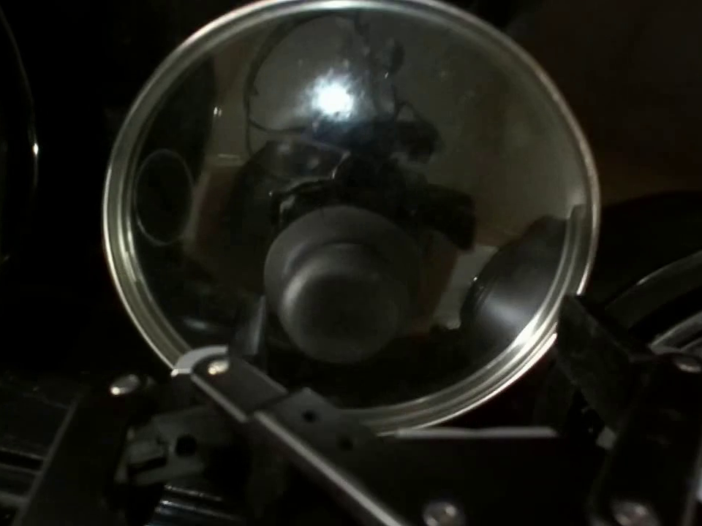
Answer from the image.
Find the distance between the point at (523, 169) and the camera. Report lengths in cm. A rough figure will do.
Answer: 21 cm.
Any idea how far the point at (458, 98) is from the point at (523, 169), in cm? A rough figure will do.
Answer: 4 cm.
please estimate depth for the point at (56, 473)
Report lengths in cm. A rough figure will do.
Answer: 8 cm.
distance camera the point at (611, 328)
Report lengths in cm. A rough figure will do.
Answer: 14 cm.
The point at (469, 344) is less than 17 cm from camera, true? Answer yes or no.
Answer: No.
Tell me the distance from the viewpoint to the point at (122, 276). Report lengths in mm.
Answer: 217 mm.
